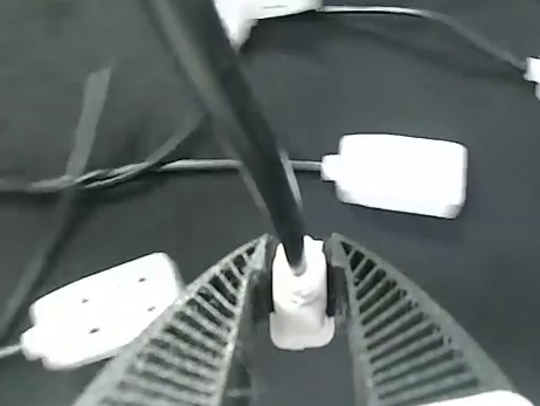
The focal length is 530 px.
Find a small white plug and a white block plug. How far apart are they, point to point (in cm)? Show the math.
Small white plug: at (297, 310), depth ≈ 12.2 cm
White block plug: at (395, 174), depth ≈ 22.6 cm
Gap across the image ≈ 4.7 cm
Depth gap = 22.6 − 12.2 = 10.4 cm
Total distance = √(gap across the image² + depth gap²) = √(4.7² + 10.4²) = 11.4 cm
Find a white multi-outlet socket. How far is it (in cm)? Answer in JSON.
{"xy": [99, 310], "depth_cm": 20.0}
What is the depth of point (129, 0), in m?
0.27
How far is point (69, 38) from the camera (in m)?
0.26
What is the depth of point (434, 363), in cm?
9.0
